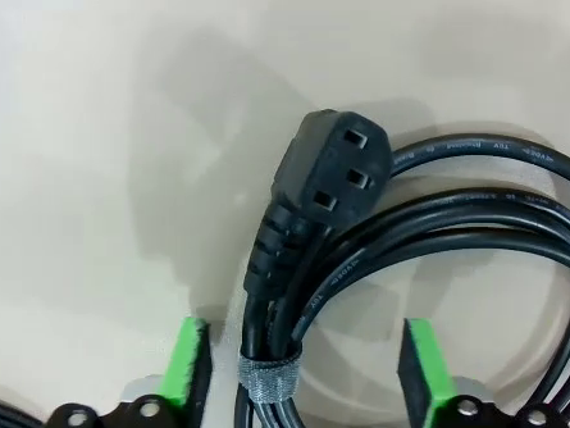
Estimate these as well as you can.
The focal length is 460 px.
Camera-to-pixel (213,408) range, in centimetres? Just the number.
17.1
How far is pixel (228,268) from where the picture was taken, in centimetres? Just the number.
14.3
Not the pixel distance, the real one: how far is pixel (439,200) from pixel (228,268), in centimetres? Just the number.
6.7
